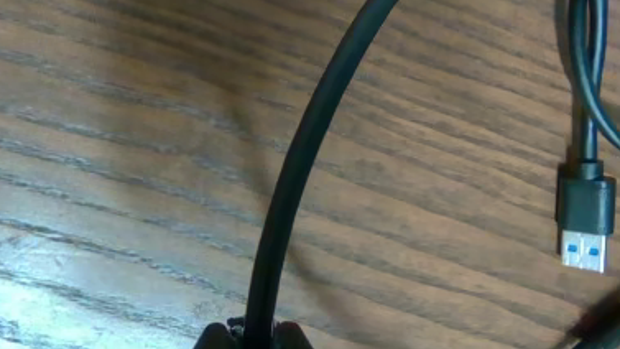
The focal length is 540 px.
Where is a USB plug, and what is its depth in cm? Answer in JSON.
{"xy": [586, 188], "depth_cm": 16.6}
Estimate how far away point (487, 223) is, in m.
0.168
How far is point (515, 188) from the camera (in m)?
0.167
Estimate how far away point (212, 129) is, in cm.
14.7
